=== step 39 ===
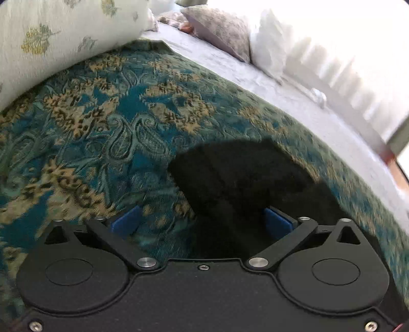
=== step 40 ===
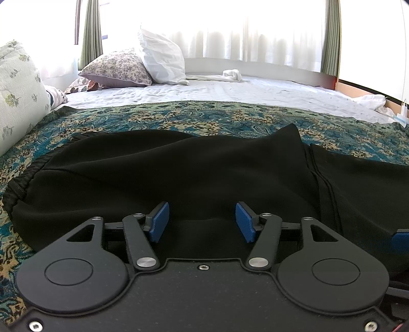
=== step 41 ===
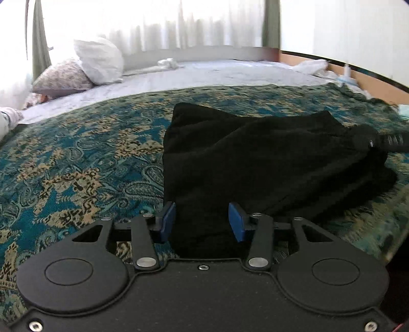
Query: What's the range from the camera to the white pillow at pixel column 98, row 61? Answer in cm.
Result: 82.3
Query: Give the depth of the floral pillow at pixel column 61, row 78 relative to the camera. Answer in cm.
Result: 78.0
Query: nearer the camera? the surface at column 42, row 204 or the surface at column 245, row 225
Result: surface at column 245, row 225
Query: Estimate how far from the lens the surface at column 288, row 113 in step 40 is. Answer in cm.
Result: 46.9
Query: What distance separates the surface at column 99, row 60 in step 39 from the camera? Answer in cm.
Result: 26.0
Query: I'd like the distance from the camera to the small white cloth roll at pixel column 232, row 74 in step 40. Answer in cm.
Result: 110.0
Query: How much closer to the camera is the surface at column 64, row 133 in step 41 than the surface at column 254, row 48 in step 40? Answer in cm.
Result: 100.6
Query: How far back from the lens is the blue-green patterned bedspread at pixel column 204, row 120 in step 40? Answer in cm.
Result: 37.8
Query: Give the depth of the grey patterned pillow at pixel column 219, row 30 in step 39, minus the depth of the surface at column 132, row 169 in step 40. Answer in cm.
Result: 57.9
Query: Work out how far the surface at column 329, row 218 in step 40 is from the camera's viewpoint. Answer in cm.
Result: 13.2
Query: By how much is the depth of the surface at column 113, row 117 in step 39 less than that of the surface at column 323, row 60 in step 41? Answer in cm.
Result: 78.6
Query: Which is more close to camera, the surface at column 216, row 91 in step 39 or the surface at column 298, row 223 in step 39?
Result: surface at column 298, row 223 in step 39
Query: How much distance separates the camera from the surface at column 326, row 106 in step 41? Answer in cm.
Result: 45.7
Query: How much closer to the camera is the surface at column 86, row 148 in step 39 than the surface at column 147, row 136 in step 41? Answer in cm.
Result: 17.1
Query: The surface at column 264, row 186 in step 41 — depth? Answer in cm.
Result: 16.7
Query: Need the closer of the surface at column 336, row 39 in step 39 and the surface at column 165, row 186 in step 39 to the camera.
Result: surface at column 165, row 186 in step 39
